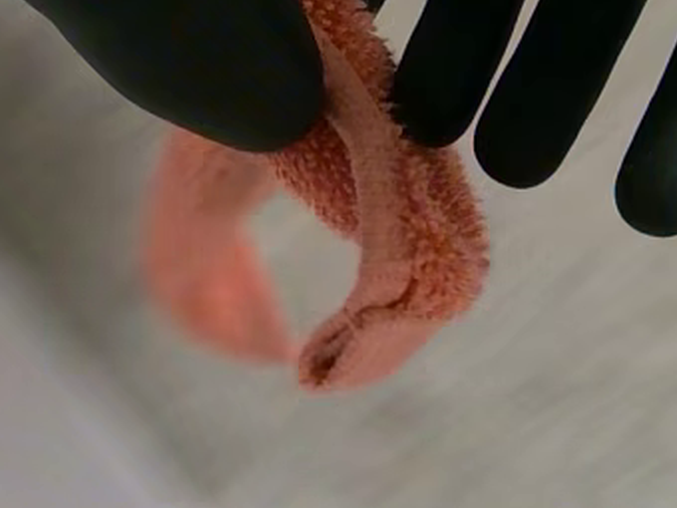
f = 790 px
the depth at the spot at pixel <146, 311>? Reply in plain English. The depth is 58.1 cm.
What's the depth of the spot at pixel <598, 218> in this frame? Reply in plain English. The camera is 51.9 cm from the spot at pixel <598, 218>.
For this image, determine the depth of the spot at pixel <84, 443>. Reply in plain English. Around 55.3 cm.
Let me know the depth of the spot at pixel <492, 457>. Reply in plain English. 53.5 cm, roughly.
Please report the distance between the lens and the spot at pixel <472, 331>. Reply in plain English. 53.2 cm, roughly.
